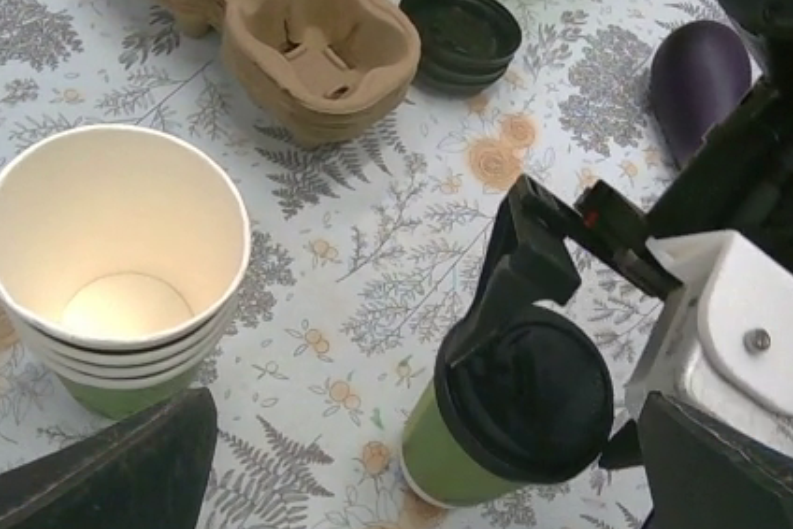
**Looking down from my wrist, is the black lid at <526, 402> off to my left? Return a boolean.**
False

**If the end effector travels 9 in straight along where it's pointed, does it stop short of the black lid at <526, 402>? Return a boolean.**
False

